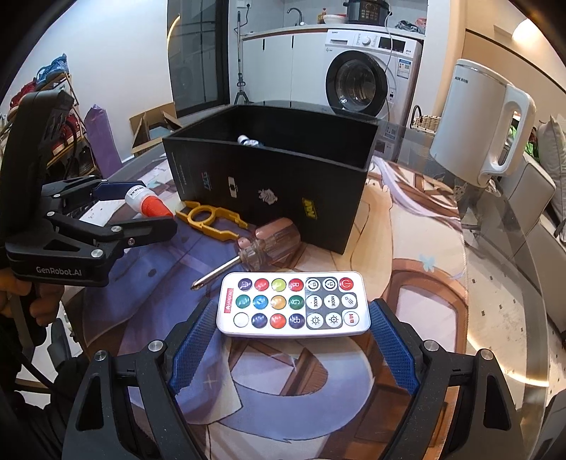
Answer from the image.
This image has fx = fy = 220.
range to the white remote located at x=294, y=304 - 117 mm.
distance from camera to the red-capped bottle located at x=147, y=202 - 145 mm.
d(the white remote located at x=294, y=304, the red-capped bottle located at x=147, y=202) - 139 mm.
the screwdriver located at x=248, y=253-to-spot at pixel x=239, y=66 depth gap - 1466 mm.
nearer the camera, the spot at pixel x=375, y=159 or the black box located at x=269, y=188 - The black box located at x=269, y=188.
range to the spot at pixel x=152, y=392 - 45 mm.
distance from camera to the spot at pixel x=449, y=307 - 136 mm.
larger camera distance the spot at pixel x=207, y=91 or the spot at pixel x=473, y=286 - The spot at pixel x=207, y=91.
